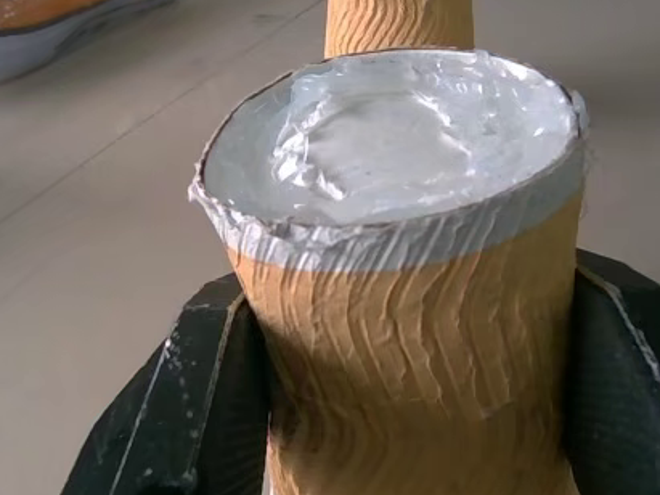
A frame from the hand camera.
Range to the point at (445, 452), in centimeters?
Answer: 7.6 centimeters
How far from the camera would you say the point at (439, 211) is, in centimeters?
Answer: 6.6 centimeters
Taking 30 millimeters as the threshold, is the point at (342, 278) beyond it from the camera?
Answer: yes
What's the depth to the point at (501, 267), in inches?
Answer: 2.7 inches
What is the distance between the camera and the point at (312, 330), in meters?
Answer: 0.072 meters
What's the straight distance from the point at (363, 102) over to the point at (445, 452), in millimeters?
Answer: 54 millimeters
